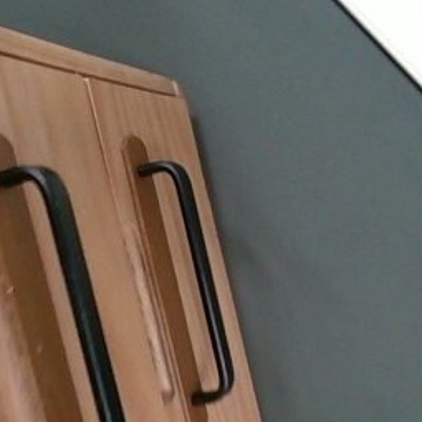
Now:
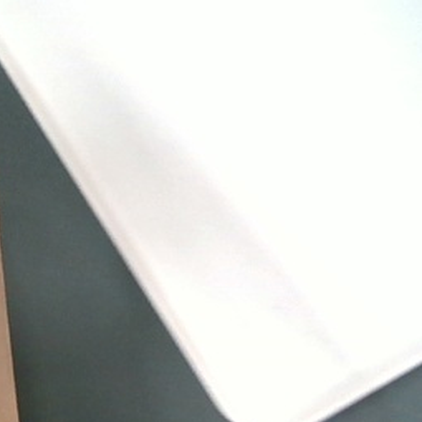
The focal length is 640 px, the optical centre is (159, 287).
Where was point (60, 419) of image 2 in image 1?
[406, 269]
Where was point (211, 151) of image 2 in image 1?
out of view
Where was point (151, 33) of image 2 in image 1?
out of view
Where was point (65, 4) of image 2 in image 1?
out of view
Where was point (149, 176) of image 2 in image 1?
out of view
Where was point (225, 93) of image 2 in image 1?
out of view
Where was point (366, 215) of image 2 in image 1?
out of view
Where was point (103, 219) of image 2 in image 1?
out of view
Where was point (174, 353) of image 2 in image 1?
out of view
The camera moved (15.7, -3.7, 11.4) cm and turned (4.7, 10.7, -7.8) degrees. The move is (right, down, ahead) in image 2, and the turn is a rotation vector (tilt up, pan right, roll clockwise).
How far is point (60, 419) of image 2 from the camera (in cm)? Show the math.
Same point in image 1: (406, 269)
Lens distortion: small
Without the rotation = (406, 269) rotated by (-4.7, -10.7, 7.8) degrees = (274, 345)
Shift in x = 274 - 60 = 214 px
Pixels from centre = 274 - 159 = 115 px
Depth = (focal length · move right - pixels from centre · move ahead) / shift = (640 · 15.7 - 115 · 11.4) / 214 = (10048 - 1311) / 214 = 8737 / 214 = 40.8 cm
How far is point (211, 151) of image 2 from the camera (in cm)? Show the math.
Same point in image 1: out of view, so can't triangulate
Depth by eye ≈ 36.2 cm
